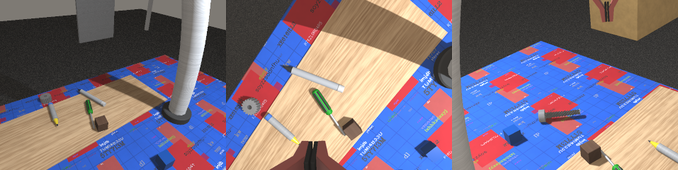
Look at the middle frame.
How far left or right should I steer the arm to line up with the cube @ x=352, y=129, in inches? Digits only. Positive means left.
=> -2.2
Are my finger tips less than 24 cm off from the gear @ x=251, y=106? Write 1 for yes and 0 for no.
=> 0
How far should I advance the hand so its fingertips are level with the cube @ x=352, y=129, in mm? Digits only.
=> 292
